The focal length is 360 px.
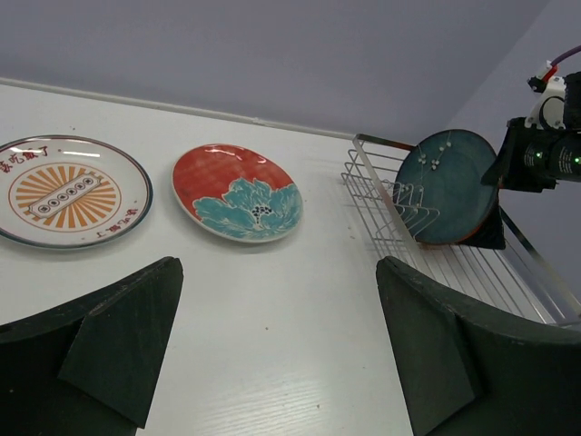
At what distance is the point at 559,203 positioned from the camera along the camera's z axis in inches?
29.82

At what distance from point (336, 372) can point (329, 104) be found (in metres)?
0.60

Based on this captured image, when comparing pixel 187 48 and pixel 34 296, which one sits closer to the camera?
pixel 34 296

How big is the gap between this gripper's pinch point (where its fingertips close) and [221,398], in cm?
29.0

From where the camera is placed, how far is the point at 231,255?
19.81 inches

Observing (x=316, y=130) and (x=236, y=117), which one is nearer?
(x=236, y=117)

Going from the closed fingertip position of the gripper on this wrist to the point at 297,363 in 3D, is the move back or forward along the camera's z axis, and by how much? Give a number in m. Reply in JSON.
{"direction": "forward", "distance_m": 0.285}

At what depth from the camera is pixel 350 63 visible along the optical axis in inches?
29.86

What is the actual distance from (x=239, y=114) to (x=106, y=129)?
28.6 cm

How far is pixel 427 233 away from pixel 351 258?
6.28 inches

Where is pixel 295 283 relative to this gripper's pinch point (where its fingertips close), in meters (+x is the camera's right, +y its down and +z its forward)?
(0.009, 0.071, 0.366)

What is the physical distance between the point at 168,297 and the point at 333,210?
0.55m

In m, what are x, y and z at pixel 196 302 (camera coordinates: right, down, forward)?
(-0.118, 0.097, 0.434)

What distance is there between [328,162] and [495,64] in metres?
0.51

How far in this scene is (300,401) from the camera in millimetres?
405

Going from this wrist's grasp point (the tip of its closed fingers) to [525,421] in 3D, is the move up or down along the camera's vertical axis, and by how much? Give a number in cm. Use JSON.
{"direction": "down", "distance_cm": 1.8}

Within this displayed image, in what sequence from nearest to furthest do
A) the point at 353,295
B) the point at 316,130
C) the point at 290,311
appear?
the point at 290,311, the point at 353,295, the point at 316,130

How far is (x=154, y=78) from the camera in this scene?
2.162 feet

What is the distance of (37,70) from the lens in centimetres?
58.3

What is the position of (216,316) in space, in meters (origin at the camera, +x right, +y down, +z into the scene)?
(-0.093, 0.114, 0.433)

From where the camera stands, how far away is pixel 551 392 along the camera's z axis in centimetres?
5.4

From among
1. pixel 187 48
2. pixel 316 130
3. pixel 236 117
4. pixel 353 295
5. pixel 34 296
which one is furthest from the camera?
pixel 316 130

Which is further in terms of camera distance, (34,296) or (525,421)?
(34,296)

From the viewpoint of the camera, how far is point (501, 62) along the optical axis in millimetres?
871

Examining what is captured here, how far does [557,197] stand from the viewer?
0.76 meters

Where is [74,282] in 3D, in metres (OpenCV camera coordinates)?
(-0.243, 0.066, 0.391)

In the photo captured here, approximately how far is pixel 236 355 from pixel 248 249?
160mm
